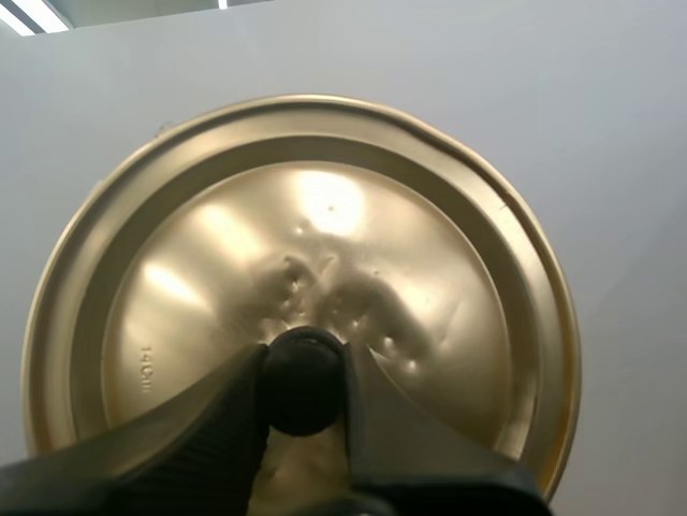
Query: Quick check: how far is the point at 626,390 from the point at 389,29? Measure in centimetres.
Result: 51.9
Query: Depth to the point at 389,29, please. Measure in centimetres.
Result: 37.0
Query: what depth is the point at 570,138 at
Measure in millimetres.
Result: 452
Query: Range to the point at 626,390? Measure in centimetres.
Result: 53.2
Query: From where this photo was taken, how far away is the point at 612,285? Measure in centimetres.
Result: 50.1
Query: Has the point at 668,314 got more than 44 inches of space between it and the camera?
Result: No
